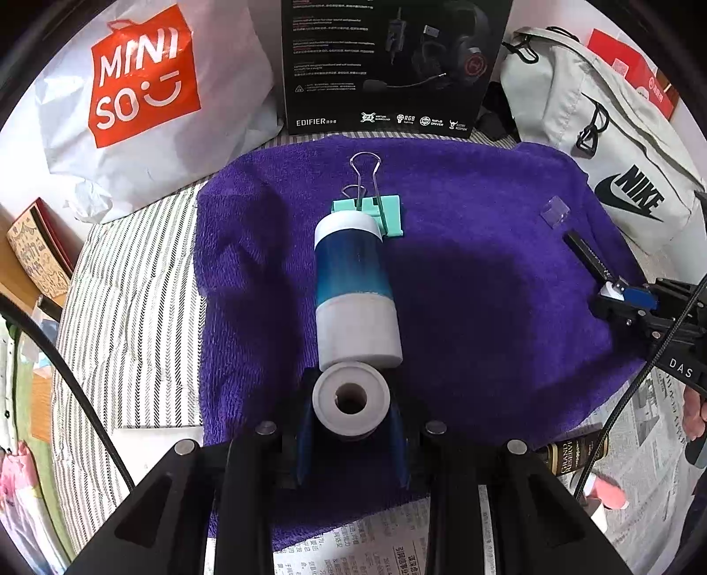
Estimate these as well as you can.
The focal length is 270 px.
Q1. Where along the depth axis is the teal binder clip, counting from the camera? [meters] No need to be exact. Use a full sentence.
A1. Seen from the camera, the teal binder clip lies at a depth of 0.16 m.

Q2. Which lies at the greater depth: point (494, 405) or the purple towel at (464, 283)? Use a full sentence.
A2. For point (494, 405) versus the purple towel at (464, 283), the deeper object is the purple towel at (464, 283).

Q3. Where in the image can you see a blue-and-white cylinder?
A3. (354, 288)

